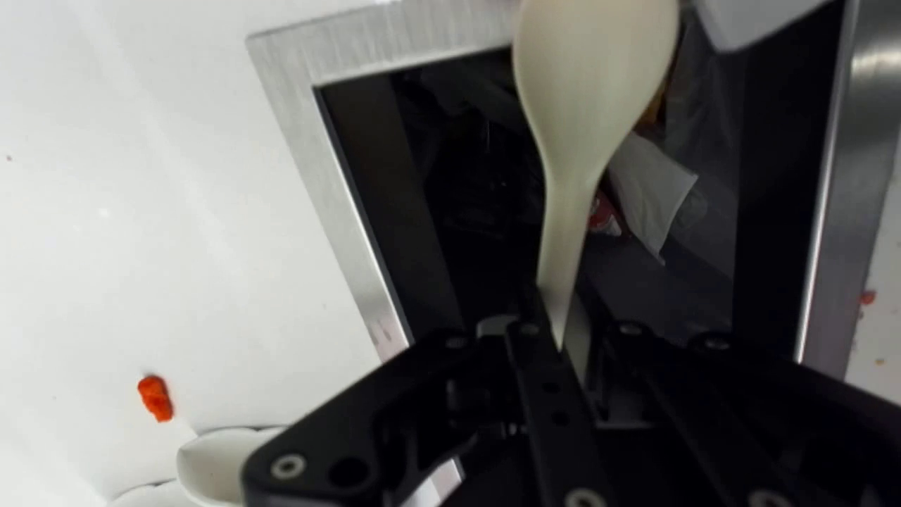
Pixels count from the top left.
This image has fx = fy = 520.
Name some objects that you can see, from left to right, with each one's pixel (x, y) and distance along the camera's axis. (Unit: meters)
1. orange food piece: [153, 390], 0.257 m
2. white spoon: [586, 71], 0.129 m

